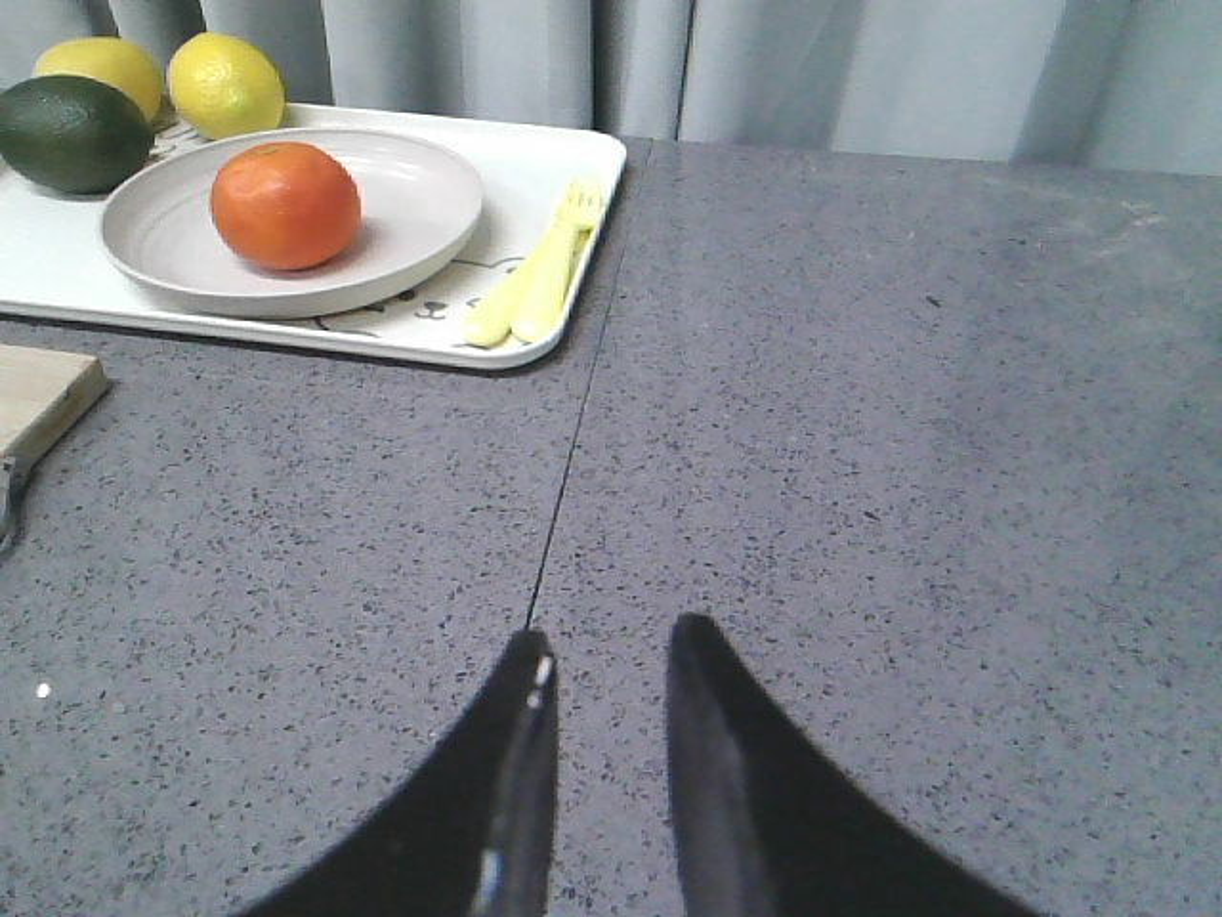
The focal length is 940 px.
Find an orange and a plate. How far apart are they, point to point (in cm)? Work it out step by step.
Orange: at (287, 201), depth ≈ 46.1 cm
Plate: at (422, 191), depth ≈ 57.7 cm
Difference in the image plane ≈ 5.6 cm
Depth difference = 57.7 − 46.1 = 11.6 cm
Total distance = √(difference in the image plane² + depth difference²) = √(5.6² + 11.6²) = 12.9 cm
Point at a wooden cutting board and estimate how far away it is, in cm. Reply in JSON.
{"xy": [48, 386], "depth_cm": 40.0}
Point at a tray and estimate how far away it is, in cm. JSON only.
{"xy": [58, 272], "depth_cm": 50.0}
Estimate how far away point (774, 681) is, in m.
0.311
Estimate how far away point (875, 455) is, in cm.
40.3
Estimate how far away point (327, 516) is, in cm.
36.7
